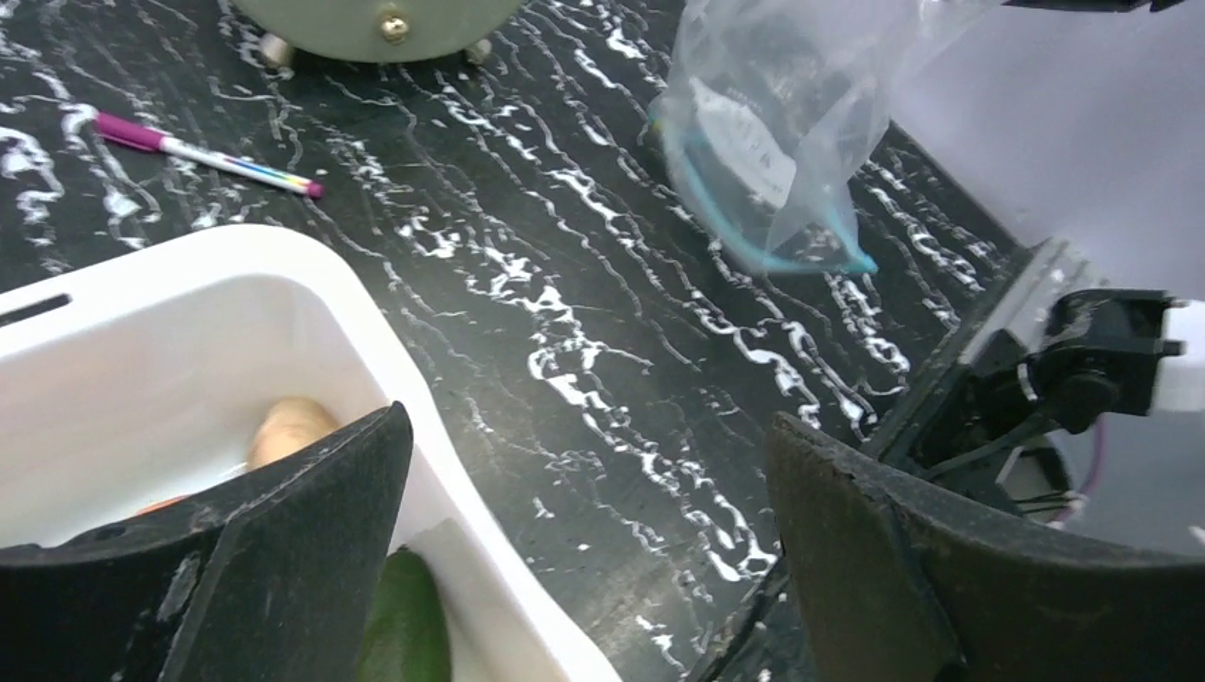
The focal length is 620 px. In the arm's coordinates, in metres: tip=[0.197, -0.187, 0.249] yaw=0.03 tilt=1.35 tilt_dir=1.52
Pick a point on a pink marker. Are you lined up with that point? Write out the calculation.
Pink marker: at (127, 134)
Going straight down, the gripper lands at: (453, 556)
Gap right in the image: about -0.237 m
Gap up in the image: about 0.247 m
Image right, in the arm's axes = (cos(yaw), sin(yaw)) = (cos(0.03), sin(0.03)) = (1.000, 0.030)
Image up, in the arm's axes = (-sin(yaw), cos(yaw)) = (-0.030, 1.000)
Move = gap right * image right + gap up * image up = -0.237 * (1.000, 0.030) + 0.247 * (-0.030, 1.000) = (-0.244, 0.240) m
New position = tip + move = (0.197, -0.187) + (-0.244, 0.240) = (-0.047, 0.053) m
Distance to move = sqrt((-0.244)^2 + 0.240^2) = 0.342 m
Lined up (within 0.02 m)? 0.342 >= 0.02, so no
